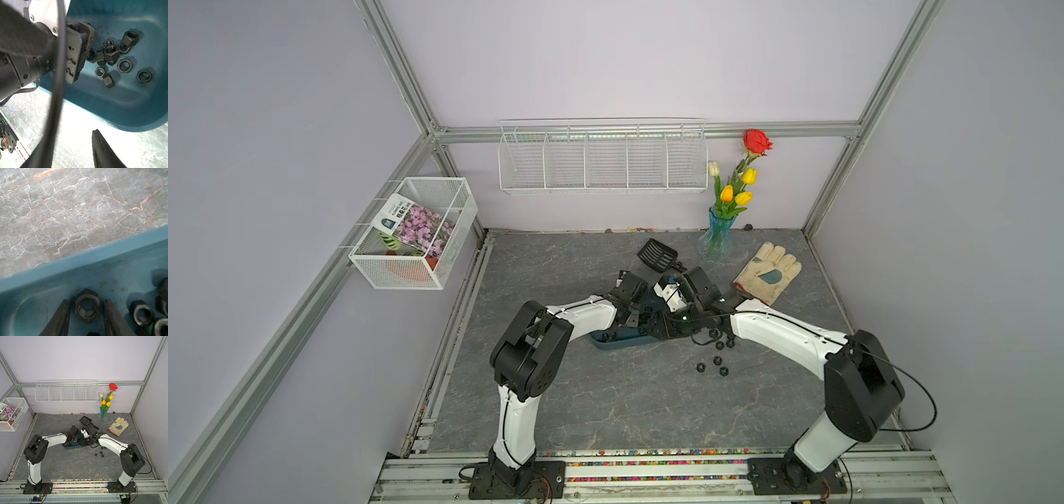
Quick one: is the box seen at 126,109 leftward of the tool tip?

Nope

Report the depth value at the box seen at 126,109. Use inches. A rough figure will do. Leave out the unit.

6

